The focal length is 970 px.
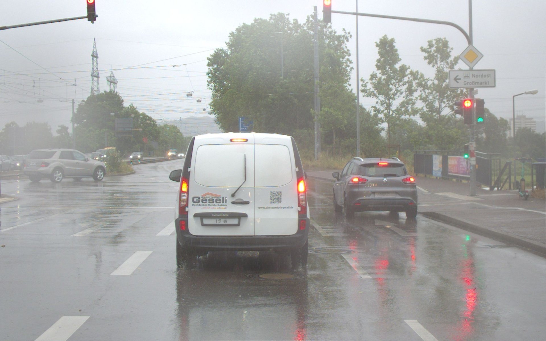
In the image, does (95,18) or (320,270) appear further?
(95,18)

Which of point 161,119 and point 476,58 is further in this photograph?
point 476,58

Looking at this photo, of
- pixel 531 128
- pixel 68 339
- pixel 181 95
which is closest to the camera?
pixel 68 339

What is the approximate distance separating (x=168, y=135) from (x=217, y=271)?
1809 millimetres

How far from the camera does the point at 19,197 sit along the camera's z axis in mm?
34064

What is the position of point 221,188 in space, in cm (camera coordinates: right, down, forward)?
(-63, 27, 1228)

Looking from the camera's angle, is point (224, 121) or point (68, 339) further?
point (224, 121)

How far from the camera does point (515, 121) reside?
31.9m

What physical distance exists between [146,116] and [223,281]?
2272 mm

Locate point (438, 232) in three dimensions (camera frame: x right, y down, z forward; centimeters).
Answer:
(551, 213, 3206)

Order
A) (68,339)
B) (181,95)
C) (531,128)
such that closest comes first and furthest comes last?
1. (68,339)
2. (181,95)
3. (531,128)

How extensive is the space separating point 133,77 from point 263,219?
7.93 feet

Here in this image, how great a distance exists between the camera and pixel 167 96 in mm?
12256

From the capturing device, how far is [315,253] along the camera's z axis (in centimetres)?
1234

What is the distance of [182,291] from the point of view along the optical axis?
12154 millimetres

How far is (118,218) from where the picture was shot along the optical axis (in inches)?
483

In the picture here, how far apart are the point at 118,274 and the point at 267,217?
78.5 inches

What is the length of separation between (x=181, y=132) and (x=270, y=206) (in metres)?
1.45

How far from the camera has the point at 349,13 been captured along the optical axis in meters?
32.0

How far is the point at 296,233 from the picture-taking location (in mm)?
12334

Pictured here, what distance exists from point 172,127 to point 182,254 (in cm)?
160

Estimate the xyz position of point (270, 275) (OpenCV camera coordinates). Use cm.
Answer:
(-1, 135, 1225)

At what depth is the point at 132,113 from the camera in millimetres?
12272
